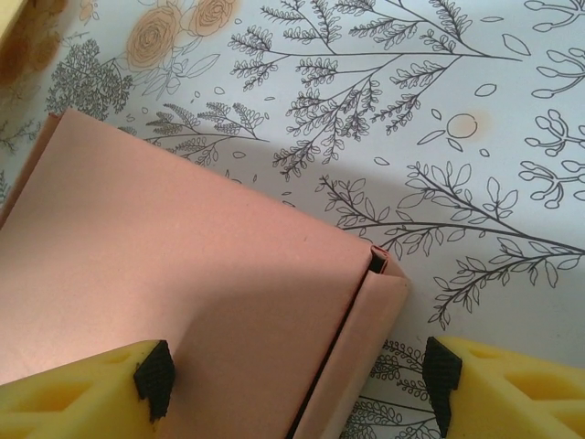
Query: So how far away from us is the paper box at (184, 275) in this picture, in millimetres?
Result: 106 millimetres.
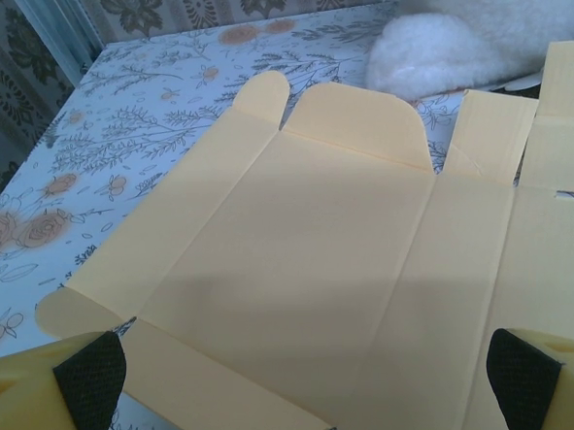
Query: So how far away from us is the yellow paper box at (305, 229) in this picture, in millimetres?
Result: 196 millimetres.
